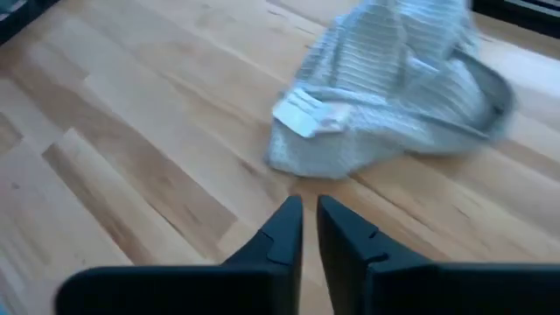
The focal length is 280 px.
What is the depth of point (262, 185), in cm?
26.0
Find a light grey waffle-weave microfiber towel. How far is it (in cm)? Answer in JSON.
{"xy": [391, 65], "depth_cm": 26.8}
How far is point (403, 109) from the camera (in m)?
0.237
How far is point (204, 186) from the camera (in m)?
0.268
